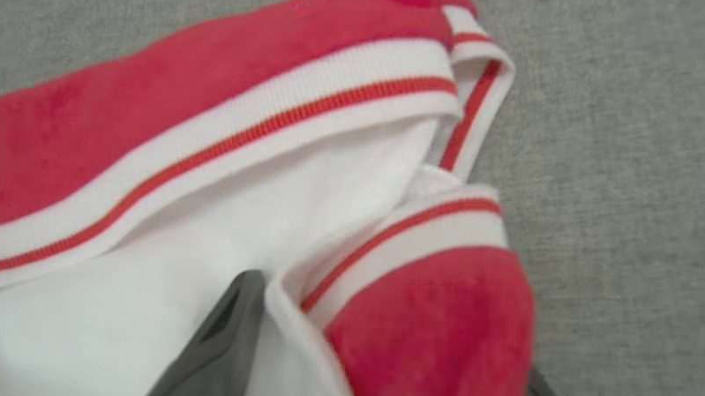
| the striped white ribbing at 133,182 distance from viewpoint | 9.8 cm |
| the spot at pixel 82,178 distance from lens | 10.4 cm |
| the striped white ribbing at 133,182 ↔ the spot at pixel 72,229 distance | 2.2 cm |
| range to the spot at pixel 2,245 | 10.3 cm |
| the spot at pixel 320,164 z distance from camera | 9.2 cm |
